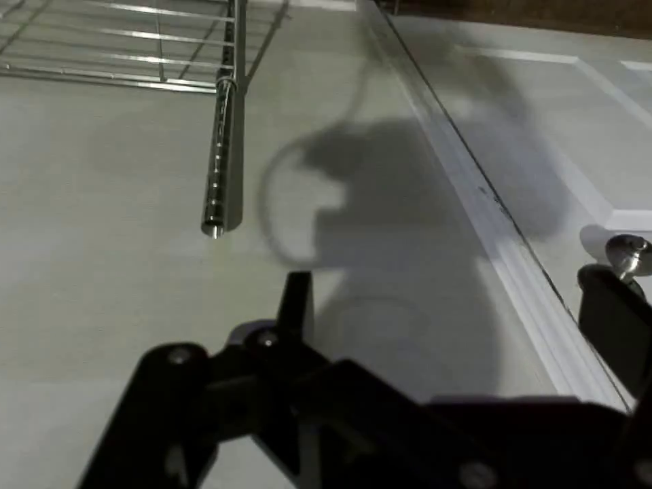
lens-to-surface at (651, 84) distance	100 centimeters
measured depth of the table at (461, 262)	not found
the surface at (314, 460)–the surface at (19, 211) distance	46 centimeters
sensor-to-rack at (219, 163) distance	51 centimeters
